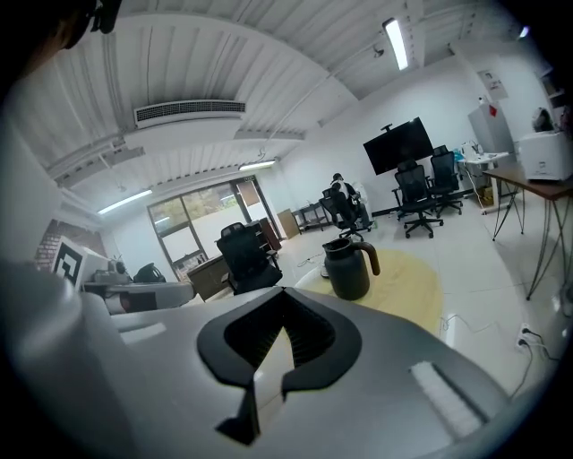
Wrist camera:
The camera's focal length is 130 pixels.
1. Could you check which is nearer to the camera, the teapot near (348, 268) or pixel (282, 183)? Return JSON.
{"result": "teapot near (348, 268)"}
2. Could you check which is nearer to the camera, pixel (286, 185) or pixel (370, 139)? Return JSON.
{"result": "pixel (370, 139)"}
3. Could you check which is nearer to the camera, pixel (211, 238) or pixel (336, 120)? Return JSON.
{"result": "pixel (336, 120)"}
